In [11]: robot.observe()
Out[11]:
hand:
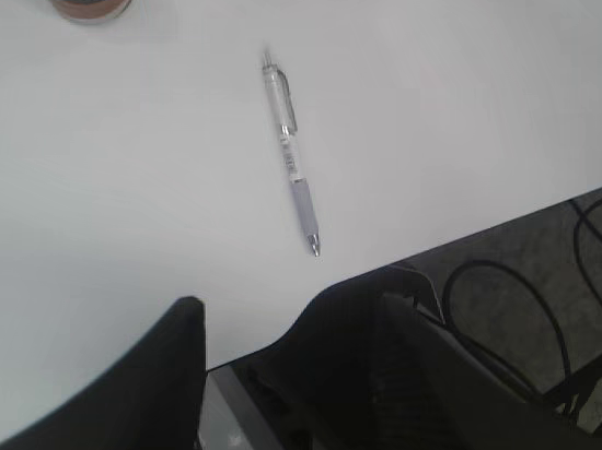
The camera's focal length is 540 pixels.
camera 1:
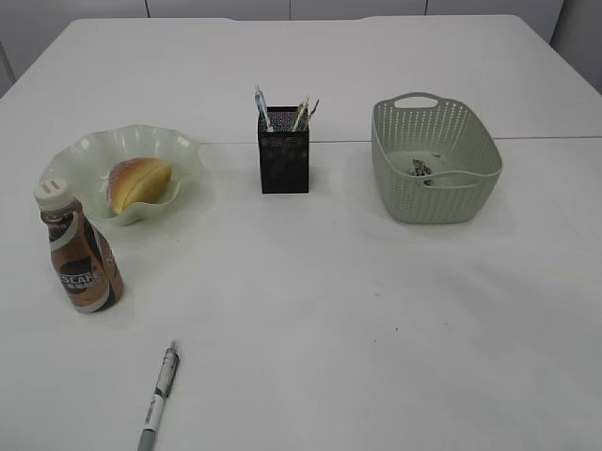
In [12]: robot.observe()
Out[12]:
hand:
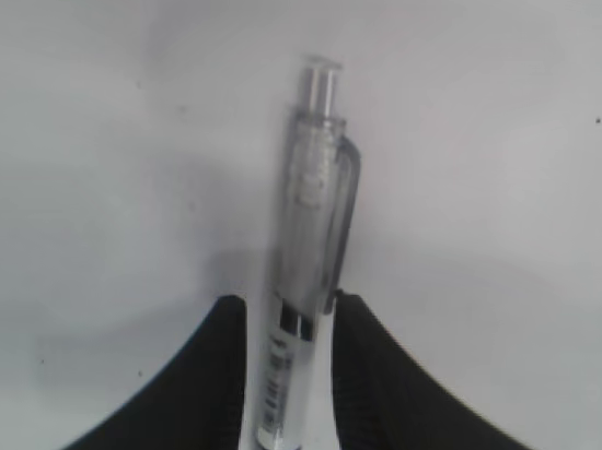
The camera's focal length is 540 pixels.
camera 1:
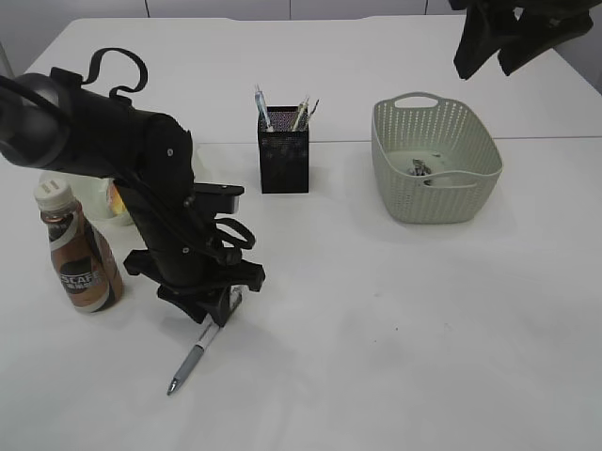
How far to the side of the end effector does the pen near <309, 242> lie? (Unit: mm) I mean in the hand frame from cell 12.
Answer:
Compared with the fingertips, the pen near <309, 242> sits off to the side by 4 mm to the right.
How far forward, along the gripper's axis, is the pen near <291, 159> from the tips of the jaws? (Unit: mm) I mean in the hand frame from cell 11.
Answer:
Only counting the approach direction, the pen near <291, 159> is forward of the fingertip plane by 257 mm.
